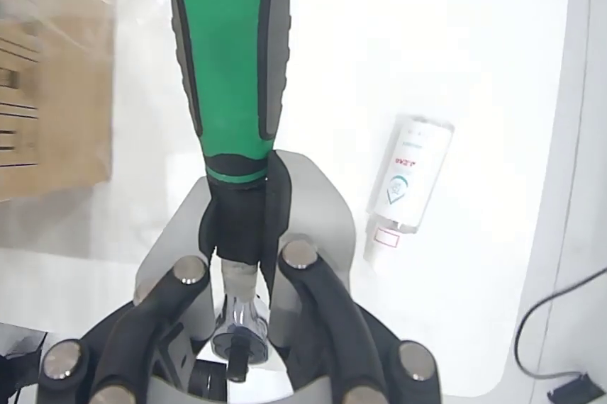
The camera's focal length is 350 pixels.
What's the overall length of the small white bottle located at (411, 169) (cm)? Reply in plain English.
The longest visible dimension of the small white bottle located at (411, 169) is 13.5 centimeters.
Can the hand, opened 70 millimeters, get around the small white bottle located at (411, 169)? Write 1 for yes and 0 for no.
1
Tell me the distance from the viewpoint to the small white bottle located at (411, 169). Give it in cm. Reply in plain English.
From where the picture was taken, the small white bottle located at (411, 169) is about 28.1 centimeters away.
